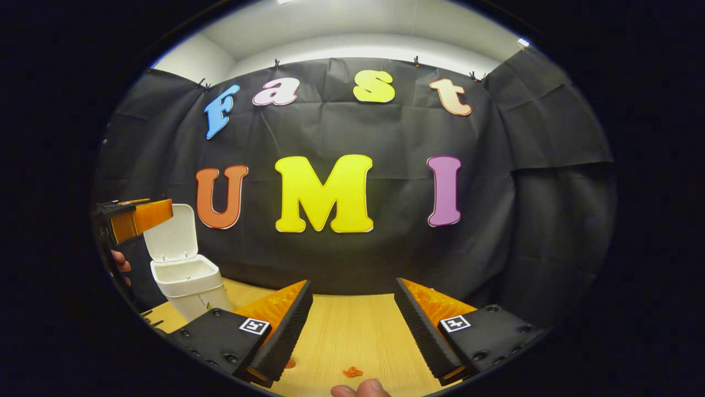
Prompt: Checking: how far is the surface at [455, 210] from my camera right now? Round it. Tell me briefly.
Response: From the lens, the surface at [455, 210] is about 25 inches away.

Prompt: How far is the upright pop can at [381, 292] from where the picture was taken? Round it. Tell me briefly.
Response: There isn't an upright pop can in this view.

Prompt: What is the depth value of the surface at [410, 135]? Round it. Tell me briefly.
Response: The estimated depth of the surface at [410, 135] from the camera is 25 inches.

